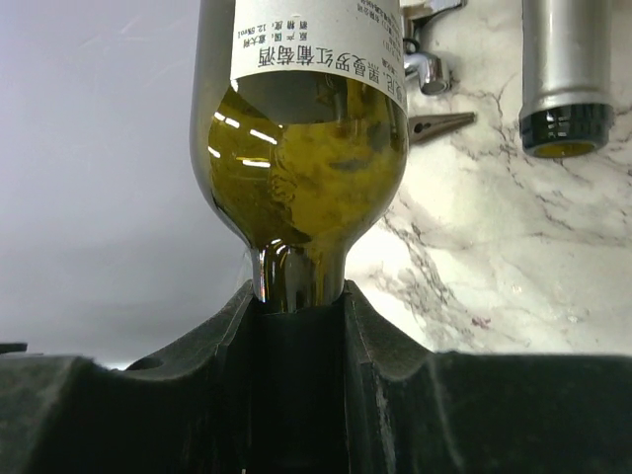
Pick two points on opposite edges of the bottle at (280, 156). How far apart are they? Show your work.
Actual span ≈ 6.2 cm
Edge pixels: (192, 156), (405, 156)
Span in pixels = 405 - 192 = 213 px
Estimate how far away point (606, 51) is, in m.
0.13
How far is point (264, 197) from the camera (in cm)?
10.3
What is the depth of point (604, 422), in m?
0.03
